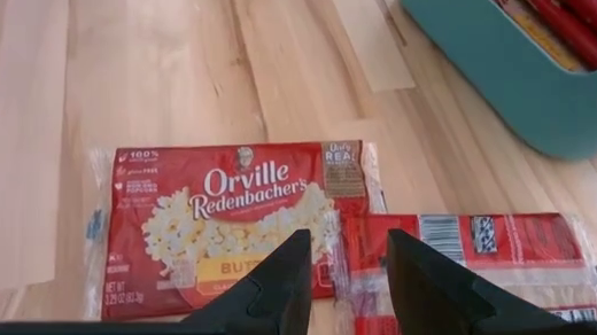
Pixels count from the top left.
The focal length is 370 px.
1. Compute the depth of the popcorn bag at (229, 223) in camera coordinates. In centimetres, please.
Around 22.7 centimetres.
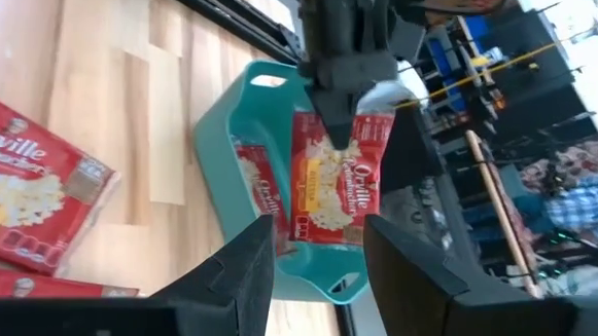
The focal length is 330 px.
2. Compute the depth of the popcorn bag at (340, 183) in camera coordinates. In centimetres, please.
Around 34.0 centimetres.
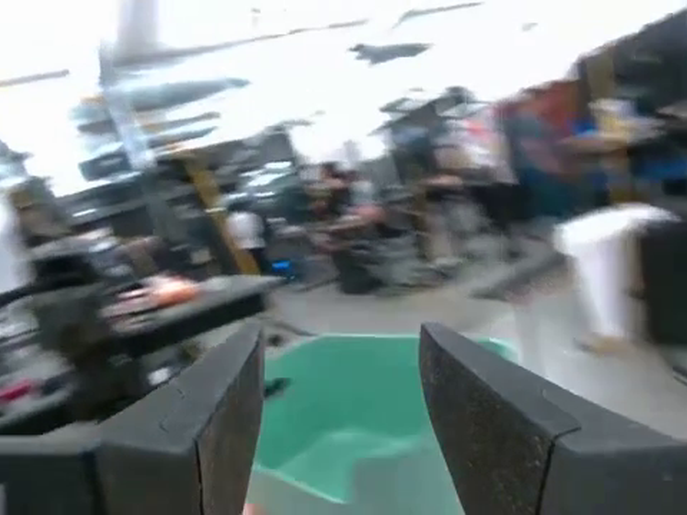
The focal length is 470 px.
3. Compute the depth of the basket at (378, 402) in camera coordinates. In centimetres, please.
Around 51.8 centimetres.
